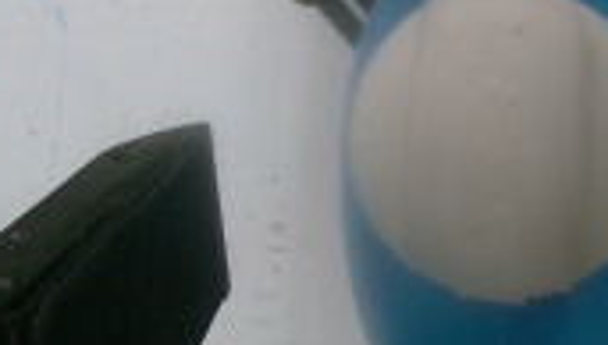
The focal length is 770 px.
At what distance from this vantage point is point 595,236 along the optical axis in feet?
0.269

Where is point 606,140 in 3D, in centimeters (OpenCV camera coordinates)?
(3.2, -0.3, 7.9)

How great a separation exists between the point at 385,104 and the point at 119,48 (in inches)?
13.67

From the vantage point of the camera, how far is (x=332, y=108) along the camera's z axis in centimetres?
37.8

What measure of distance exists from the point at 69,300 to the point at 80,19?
0.369 metres

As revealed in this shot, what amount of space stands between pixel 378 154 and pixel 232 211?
12.19 inches

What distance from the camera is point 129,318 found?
0.276 ft

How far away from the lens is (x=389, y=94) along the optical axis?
8.4cm

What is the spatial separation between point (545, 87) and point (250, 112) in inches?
12.55

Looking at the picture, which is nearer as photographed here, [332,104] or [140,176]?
[140,176]

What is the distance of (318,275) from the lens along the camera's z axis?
1.241ft

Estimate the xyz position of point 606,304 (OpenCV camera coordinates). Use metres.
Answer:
(0.036, 0.016, 0.090)

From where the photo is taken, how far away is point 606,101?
78mm

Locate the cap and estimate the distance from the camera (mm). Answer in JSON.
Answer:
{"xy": [510, 144], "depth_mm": 78}

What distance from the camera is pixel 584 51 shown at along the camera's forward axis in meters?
0.076

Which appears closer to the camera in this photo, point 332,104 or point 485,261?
point 485,261

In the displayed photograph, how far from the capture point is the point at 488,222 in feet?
0.267
